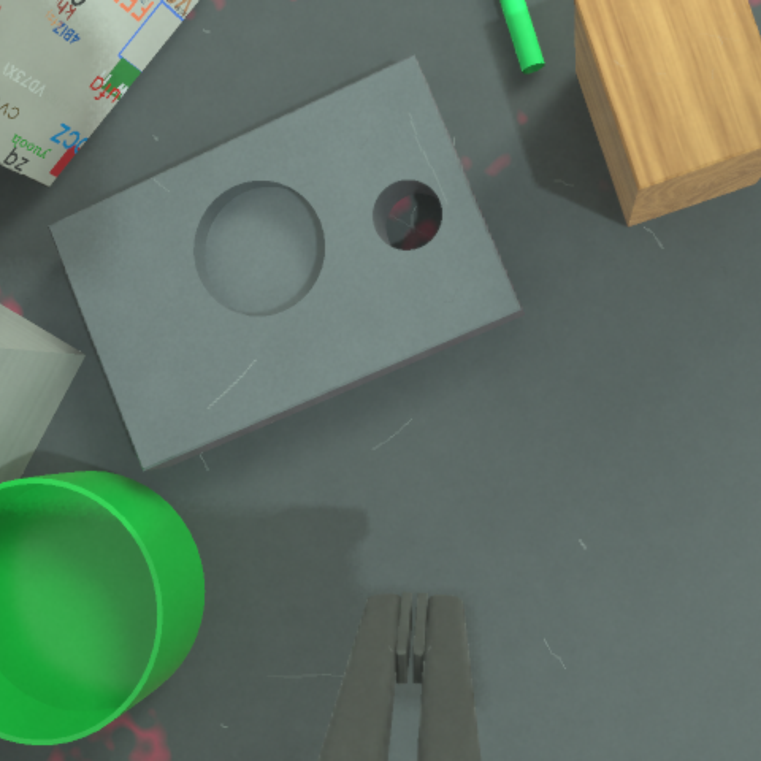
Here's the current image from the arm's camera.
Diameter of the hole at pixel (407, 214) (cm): 1.4
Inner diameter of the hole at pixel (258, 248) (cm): 2.7
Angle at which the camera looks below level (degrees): 79
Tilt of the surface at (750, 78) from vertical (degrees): 90
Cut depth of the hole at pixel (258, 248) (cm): 0.6
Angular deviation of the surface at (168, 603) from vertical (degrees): 1
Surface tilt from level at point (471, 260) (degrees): 0
